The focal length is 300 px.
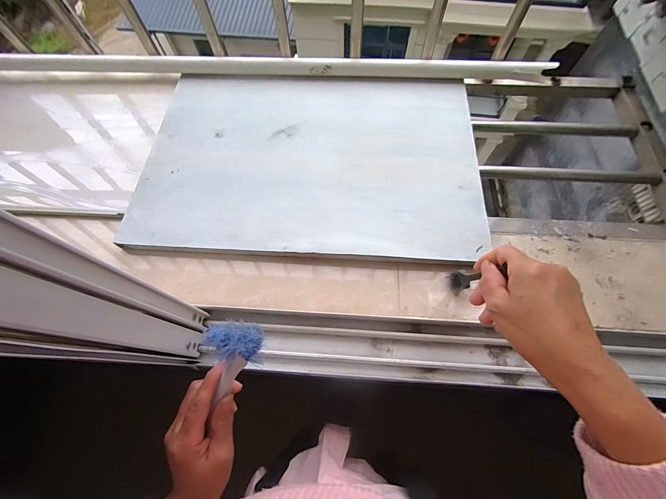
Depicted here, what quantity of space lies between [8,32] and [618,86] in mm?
1007

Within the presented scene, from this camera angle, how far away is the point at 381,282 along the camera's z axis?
37.6 centimetres

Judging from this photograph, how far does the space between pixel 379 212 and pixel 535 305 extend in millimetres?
216

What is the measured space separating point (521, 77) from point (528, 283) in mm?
414

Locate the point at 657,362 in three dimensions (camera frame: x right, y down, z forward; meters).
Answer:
(0.380, 0.132, 0.351)

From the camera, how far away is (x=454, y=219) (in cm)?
39.3

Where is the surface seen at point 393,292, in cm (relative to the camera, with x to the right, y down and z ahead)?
(7.4, 5.2, 37.0)

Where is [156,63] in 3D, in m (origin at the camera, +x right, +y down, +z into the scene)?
(-0.272, -0.286, 0.461)

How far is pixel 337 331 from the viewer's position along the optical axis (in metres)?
0.37

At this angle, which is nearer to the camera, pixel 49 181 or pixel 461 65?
pixel 461 65

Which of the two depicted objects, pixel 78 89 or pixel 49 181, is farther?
pixel 49 181

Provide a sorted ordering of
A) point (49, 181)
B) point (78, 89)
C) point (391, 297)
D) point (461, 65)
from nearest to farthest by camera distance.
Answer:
1. point (391, 297)
2. point (461, 65)
3. point (78, 89)
4. point (49, 181)

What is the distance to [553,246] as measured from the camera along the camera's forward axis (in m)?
0.39

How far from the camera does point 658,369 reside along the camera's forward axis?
0.34 m

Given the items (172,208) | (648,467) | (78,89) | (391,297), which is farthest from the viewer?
(78,89)

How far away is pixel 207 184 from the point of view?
42.3 centimetres

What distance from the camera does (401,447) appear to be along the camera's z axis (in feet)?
3.47

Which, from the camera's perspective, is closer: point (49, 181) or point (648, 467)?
point (648, 467)

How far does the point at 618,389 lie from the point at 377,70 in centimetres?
49.8

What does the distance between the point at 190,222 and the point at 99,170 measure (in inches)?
22.06

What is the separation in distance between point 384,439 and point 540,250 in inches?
39.30

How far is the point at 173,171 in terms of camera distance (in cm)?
43.2

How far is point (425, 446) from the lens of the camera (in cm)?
100.9
